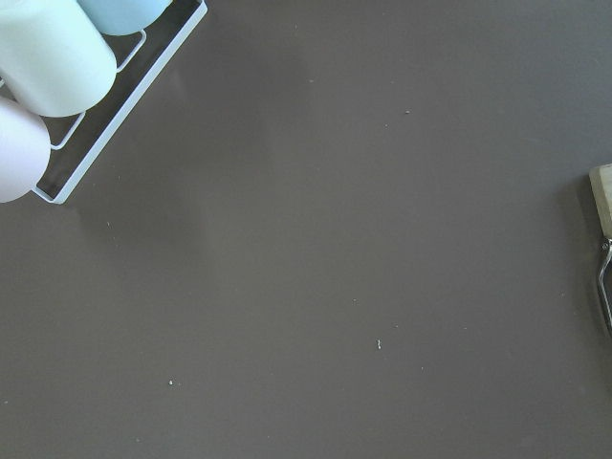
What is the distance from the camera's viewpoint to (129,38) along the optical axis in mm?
395

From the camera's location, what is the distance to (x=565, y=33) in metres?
0.395

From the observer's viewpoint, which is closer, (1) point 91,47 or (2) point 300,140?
(1) point 91,47

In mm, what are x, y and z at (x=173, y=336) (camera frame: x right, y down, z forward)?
(-117, 92, 393)

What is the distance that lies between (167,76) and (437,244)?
285mm

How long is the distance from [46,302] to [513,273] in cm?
41.4

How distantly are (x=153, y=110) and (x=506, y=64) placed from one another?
1.045ft

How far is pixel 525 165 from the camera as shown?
0.391 meters

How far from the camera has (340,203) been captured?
1.292 ft

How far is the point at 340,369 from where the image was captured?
388mm

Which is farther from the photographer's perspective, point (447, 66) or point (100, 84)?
point (447, 66)

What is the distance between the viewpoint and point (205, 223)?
0.396 meters

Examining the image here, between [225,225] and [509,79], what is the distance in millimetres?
283

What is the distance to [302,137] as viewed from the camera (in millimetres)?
397

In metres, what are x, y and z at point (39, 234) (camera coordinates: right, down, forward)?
(-0.240, 0.002, 0.400)

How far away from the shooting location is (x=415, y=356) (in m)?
0.387

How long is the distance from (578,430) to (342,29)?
408mm

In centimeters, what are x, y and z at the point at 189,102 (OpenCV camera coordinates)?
(-10.5, -11.7, 40.1)

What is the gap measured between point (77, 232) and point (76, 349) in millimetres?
104

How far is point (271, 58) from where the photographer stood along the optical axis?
1.316 ft
